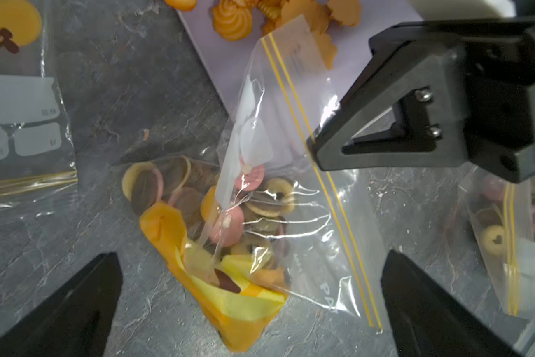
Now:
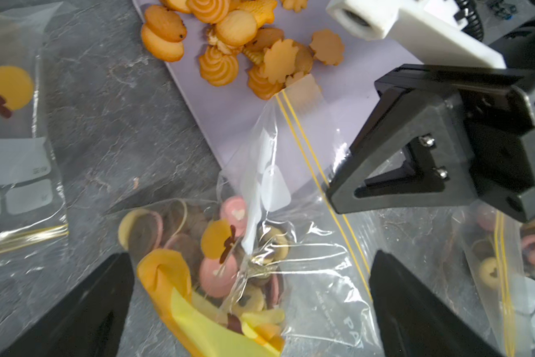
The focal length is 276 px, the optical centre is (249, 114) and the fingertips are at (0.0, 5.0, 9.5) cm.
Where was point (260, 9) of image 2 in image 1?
out of view
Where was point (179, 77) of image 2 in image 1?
[192, 27]
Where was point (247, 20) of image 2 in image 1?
out of view
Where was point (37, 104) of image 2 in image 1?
[45, 42]
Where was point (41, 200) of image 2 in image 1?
[50, 144]
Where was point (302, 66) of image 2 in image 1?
[318, 25]
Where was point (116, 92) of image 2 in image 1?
[126, 40]
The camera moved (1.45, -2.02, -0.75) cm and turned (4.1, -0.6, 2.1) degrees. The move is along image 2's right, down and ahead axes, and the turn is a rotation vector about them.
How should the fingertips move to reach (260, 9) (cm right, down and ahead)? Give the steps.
In image 1: out of view, so can't triangulate
Estimated depth ≈ 29.6 cm
Right of the camera ≈ 1.3 cm
Down from the camera ≈ -10.5 cm
Offset = (right, down, depth) - fingertips = (1.3, -10.5, 29.6) - (0.0, 5.0, 9.5) = (1.3, -15.5, 20.1) cm
Between the fingers? no
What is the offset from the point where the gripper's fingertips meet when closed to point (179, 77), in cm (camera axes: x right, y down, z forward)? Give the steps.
In image 1: (192, 27)
Lens distortion: small, but non-square pixels can throw off triangulation
Estimated depth ≈ 27.1 cm
Right of the camera ≈ -6.8 cm
Down from the camera ≈ -3.4 cm
Offset = (right, down, depth) - fingertips = (-6.8, -3.4, 27.1) - (0.0, 5.0, 9.5) = (-6.8, -8.4, 17.6) cm
Between the fingers? no
